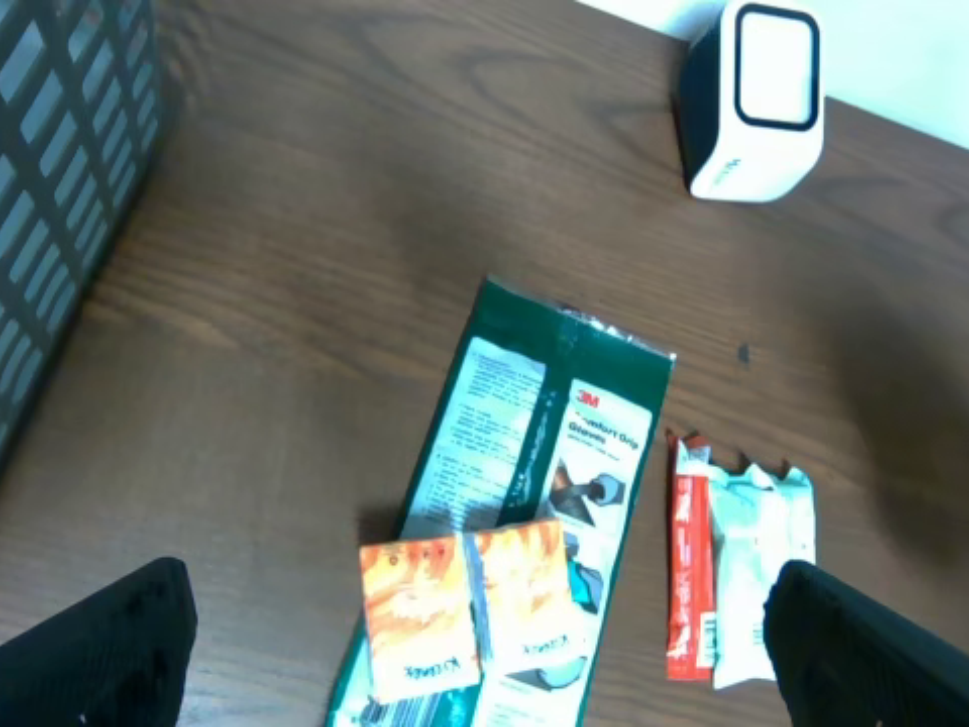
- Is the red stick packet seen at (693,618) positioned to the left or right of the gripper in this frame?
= right
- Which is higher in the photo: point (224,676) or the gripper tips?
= the gripper tips
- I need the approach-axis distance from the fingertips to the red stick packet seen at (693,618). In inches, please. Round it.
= 9
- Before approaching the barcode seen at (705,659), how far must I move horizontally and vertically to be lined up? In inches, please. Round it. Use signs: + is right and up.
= (5, -10)
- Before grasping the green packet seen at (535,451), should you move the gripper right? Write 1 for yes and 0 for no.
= 1
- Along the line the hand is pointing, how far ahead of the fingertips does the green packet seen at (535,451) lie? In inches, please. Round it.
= 11
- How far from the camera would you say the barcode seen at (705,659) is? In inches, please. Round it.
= 16
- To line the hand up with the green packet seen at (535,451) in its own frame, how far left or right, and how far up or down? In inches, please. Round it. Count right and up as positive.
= (1, -6)
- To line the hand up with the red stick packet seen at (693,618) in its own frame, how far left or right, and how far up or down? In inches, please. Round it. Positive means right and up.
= (5, -10)
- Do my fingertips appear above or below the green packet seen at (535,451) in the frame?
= below
